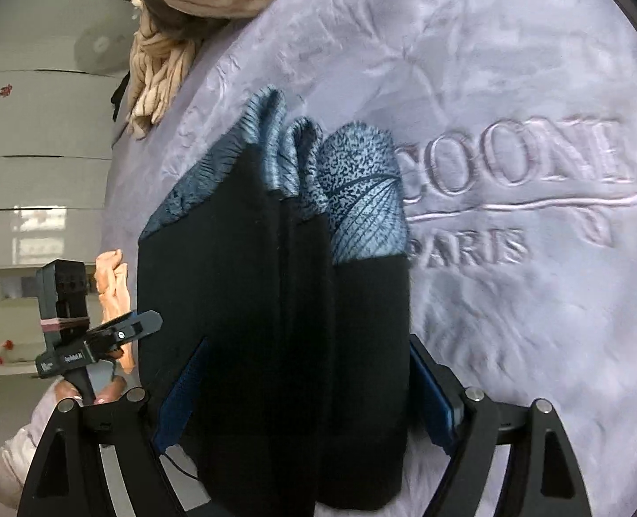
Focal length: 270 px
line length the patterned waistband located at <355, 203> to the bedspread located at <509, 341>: 8 centimetres
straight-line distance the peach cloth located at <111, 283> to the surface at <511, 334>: 71 centimetres
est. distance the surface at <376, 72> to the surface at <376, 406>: 15 centimetres
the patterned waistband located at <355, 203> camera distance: 10 centimetres
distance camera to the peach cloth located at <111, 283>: 51 centimetres
